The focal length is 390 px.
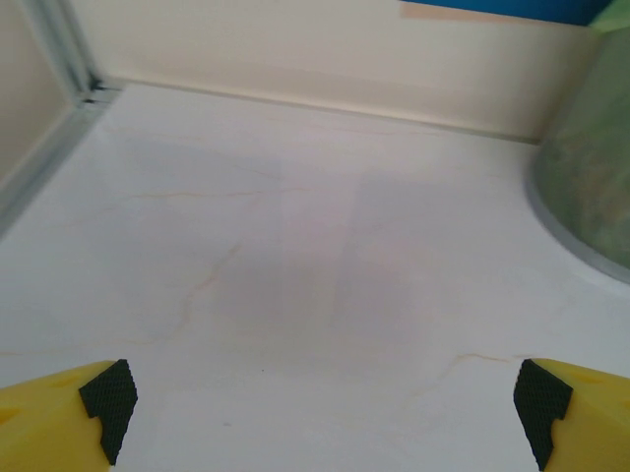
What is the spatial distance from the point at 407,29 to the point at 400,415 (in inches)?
15.36

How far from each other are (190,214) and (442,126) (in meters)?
0.338

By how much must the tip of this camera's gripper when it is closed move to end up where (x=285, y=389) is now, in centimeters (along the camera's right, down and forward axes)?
(-2.3, 7.7, 18.5)

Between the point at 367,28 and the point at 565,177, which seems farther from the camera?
the point at 367,28

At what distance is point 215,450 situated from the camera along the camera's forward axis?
0.826 feet

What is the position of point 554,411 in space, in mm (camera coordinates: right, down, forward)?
(49, 36, 79)

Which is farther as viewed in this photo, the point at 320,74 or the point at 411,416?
the point at 320,74

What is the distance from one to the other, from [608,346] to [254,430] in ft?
0.965

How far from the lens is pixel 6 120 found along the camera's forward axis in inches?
16.73

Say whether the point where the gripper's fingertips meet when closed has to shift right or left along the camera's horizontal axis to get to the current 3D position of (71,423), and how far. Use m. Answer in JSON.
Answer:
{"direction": "left", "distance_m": 0.048}

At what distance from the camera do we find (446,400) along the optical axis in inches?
11.12

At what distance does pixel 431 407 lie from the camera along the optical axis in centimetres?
27.9

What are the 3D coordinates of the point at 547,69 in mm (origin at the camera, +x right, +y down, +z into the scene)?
(267, -191, 440)

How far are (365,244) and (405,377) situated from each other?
0.125m

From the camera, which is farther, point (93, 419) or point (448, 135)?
point (448, 135)

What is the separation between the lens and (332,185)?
40.9 centimetres

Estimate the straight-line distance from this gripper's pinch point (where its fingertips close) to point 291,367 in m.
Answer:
0.207

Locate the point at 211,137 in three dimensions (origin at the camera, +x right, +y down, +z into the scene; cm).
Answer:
(-12.0, -11.3, 44.3)

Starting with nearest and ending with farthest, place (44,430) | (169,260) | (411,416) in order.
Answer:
(44,430), (411,416), (169,260)

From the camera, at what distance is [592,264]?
366mm

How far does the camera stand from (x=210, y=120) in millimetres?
461

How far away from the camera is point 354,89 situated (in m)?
0.491

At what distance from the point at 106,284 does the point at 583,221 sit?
0.426 m

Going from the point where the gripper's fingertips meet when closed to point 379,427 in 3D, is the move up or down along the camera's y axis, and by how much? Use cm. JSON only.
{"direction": "down", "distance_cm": 9.9}

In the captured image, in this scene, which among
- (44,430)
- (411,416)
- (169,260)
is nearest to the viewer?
(44,430)

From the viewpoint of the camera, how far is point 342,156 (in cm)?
43.9

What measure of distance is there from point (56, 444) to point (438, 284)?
316mm
